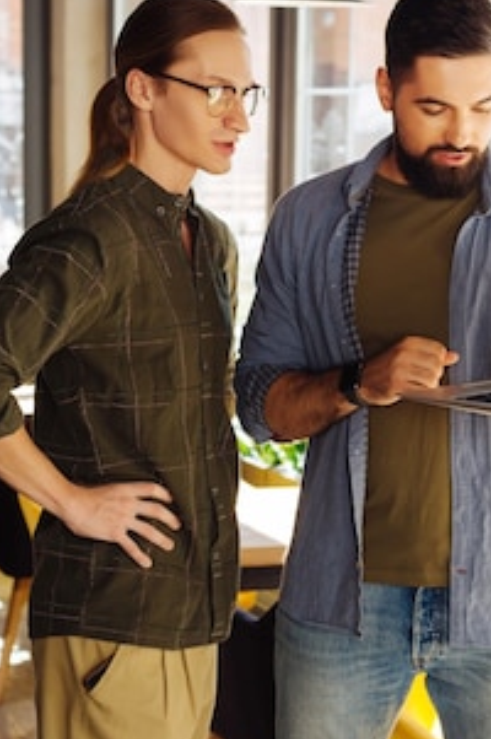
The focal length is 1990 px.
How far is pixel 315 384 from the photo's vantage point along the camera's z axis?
2.90 metres

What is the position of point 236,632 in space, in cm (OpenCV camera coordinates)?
(-2, 49, 373)

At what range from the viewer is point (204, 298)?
113 inches

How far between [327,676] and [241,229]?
4.59 meters

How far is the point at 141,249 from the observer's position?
2.77 m

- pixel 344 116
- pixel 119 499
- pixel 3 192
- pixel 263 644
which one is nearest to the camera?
pixel 119 499

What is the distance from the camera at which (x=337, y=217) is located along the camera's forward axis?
2980mm

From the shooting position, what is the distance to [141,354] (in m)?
2.76

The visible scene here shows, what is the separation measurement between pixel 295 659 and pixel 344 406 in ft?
1.37

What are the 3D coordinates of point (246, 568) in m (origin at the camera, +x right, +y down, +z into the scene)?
(0.00, 0.43, 4.28)

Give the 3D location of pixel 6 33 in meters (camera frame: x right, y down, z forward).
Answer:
(-1.05, -1.48, 8.90)

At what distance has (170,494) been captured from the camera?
2793mm

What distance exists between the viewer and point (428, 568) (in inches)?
114

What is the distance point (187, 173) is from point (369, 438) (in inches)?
18.5

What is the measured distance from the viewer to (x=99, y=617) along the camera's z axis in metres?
2.77

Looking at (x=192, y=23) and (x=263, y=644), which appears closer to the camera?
(x=192, y=23)

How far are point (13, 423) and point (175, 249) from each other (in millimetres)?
340

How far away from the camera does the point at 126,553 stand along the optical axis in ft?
9.10

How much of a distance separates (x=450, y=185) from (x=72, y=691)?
2.97 ft

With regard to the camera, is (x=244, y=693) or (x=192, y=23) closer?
(x=192, y=23)

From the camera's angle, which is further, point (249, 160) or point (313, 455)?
point (249, 160)

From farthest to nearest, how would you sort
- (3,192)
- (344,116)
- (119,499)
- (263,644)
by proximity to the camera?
(3,192)
(344,116)
(263,644)
(119,499)

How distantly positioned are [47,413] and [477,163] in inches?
28.2
